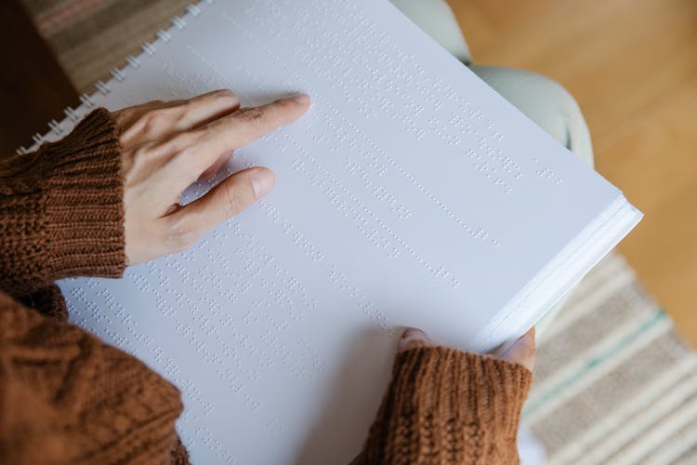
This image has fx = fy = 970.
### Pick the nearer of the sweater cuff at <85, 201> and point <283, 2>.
sweater cuff at <85, 201>

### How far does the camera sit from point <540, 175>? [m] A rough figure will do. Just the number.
0.59

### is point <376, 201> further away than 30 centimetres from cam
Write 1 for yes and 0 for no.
1

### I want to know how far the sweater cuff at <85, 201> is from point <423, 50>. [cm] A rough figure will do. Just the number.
23

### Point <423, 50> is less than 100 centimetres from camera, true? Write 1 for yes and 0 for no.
1

